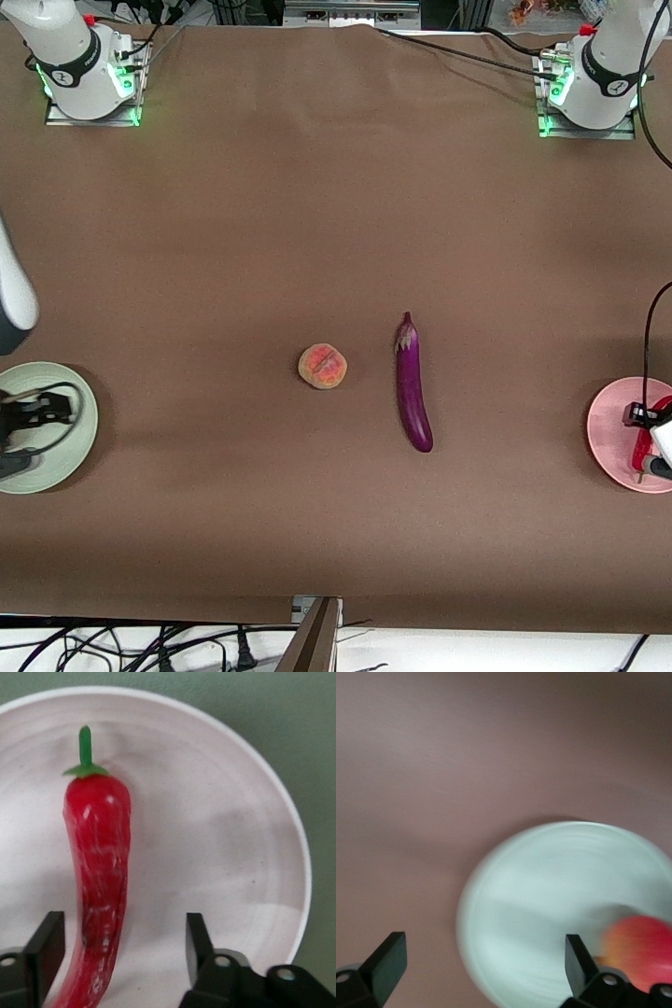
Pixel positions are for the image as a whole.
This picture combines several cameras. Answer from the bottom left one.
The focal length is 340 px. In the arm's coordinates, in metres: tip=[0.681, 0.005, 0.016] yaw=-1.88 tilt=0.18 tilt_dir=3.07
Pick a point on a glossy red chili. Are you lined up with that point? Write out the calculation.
Glossy red chili: pixel (97, 859)
Where the gripper would land: (124, 929)
Gap right in the image ≈ -0.011 m
Gap up in the image ≈ 0.040 m
Image right, in the arm's axes = (cos(yaw), sin(yaw)) = (cos(-1.88), sin(-1.88)) = (-0.304, -0.953)
Image up, in the arm's axes = (-sin(yaw), cos(yaw)) = (0.953, -0.304)
Move = gap right × image right + gap up × image up = -0.011 × (-0.304, -0.953) + 0.040 × (0.953, -0.304) = (0.041, -0.002) m
Goal = tip + move = (0.681, 0.005) + (0.041, -0.002) = (0.722, 0.003) m
Length of the move = √(0.041² + (-0.002)²) = 0.041 m
Lined up (within 0.02 m)? 0.041 ≥ 0.02, so no
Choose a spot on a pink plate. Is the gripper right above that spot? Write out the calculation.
Pink plate: pixel (231, 850)
Where the gripper would land: (124, 929)
Gap right in the image ≈ 0.053 m
Gap up in the image ≈ 0.034 m
Image right, in the arm's axes = (cos(yaw), sin(yaw)) = (cos(-1.88), sin(-1.88)) = (-0.304, -0.953)
Image up, in the arm's axes = (-sin(yaw), cos(yaw)) = (0.953, -0.304)
Move = gap right × image right + gap up × image up = 0.053 × (-0.304, -0.953) + 0.034 × (0.953, -0.304) = (0.016, -0.061) m
Goal = tip + move = (0.681, 0.005) + (0.016, -0.061) = (0.697, -0.056) m
Length of the move = √(0.016² + (-0.061)²) = 0.063 m
Lined up (within 0.02 m)? 0.063 ≥ 0.02, so no
